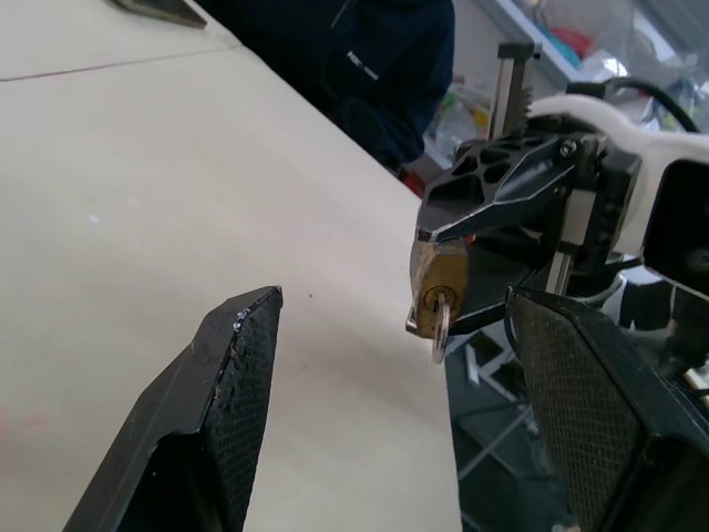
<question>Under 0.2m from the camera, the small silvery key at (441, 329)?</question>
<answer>yep</answer>
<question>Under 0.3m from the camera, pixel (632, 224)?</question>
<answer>yep</answer>
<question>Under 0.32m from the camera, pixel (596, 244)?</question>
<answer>yep</answer>
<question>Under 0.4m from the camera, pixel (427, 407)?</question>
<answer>yep</answer>
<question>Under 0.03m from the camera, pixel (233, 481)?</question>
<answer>nope</answer>
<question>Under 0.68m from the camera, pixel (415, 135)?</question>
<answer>nope</answer>
